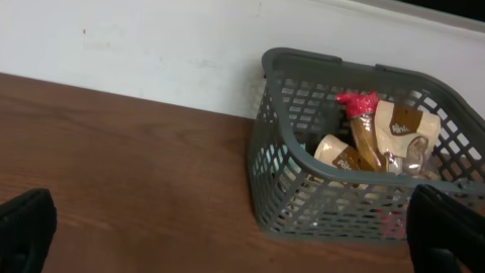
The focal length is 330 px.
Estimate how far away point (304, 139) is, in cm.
79.3
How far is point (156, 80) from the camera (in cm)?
81.4
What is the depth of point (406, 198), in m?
0.518
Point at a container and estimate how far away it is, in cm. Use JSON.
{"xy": [321, 202], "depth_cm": 52.1}
